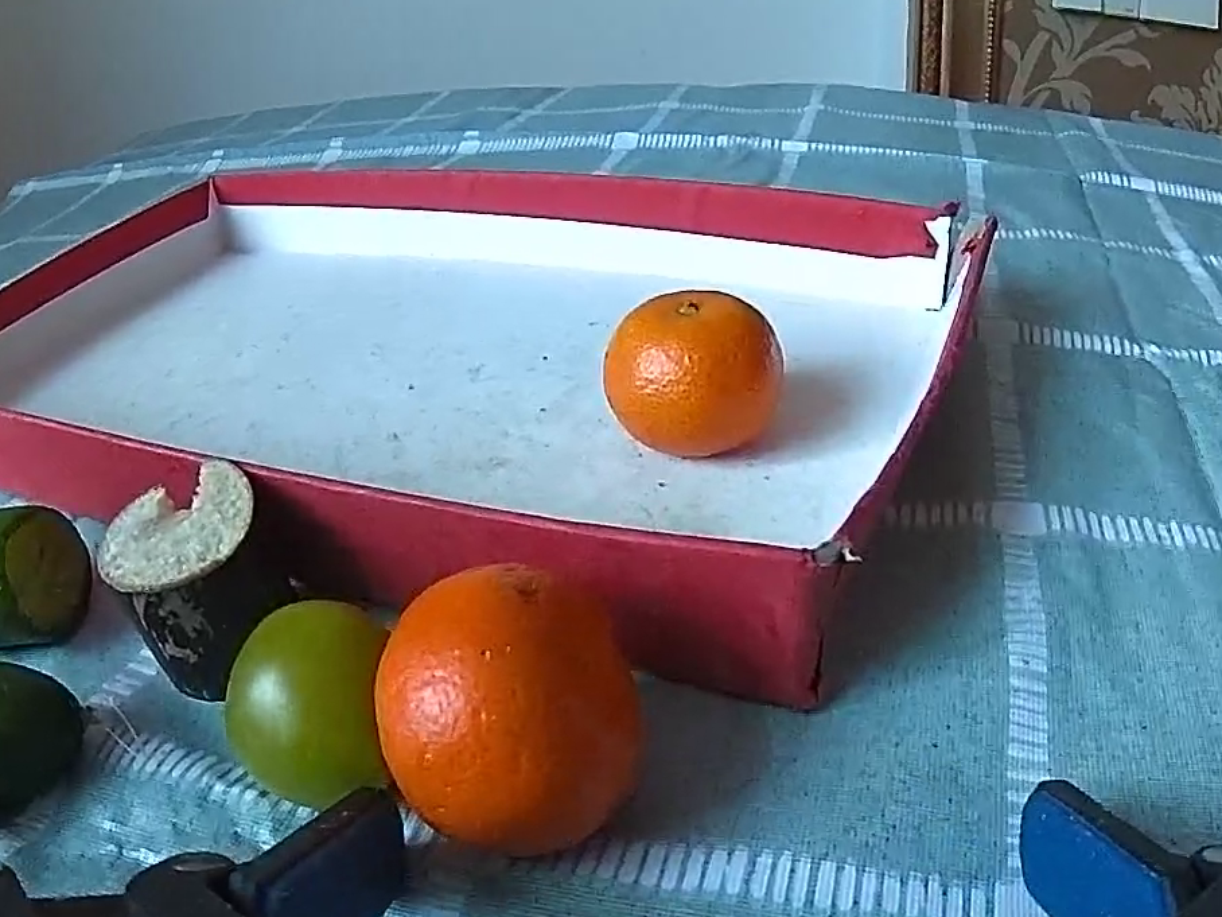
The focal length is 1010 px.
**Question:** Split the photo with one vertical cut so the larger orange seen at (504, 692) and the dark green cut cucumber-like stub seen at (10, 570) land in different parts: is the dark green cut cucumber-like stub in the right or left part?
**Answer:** left

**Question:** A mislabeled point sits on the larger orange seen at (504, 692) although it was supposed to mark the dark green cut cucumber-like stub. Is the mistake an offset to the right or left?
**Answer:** right

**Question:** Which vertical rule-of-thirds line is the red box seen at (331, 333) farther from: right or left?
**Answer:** right

